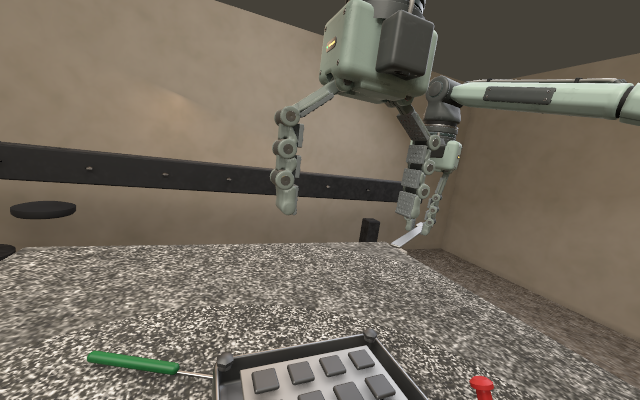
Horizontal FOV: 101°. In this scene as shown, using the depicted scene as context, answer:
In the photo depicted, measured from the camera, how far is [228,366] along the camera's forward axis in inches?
16.32

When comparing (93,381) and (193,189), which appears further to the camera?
(193,189)

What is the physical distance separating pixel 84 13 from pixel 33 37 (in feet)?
1.298

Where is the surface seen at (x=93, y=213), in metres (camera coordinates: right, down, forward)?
(-1.995, 0.119, 2.325)

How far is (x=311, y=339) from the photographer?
1.922ft

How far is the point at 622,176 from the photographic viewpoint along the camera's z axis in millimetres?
2343

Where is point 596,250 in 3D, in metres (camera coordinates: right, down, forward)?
(2.591, 0.473, 2.473)

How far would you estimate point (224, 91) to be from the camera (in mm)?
2514

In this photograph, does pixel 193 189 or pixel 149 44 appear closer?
pixel 193 189

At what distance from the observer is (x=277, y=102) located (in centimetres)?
271.9

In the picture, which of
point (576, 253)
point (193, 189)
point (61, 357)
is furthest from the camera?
point (576, 253)

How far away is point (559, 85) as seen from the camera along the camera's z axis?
1.106 ft

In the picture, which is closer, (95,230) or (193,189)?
(193,189)

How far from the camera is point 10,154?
1323mm

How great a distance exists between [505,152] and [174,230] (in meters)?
3.900

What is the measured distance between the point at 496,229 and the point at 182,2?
4.117 metres

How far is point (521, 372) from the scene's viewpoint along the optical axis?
569 millimetres

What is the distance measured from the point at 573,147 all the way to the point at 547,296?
5.146 ft

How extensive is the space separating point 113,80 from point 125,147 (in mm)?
545

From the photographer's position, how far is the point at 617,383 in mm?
574

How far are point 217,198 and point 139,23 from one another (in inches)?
62.66

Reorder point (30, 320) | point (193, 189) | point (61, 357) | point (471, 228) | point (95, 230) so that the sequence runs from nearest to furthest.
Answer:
point (61, 357)
point (30, 320)
point (193, 189)
point (95, 230)
point (471, 228)

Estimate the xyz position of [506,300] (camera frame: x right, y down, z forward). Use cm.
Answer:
(186.5, 100.5, 264.0)
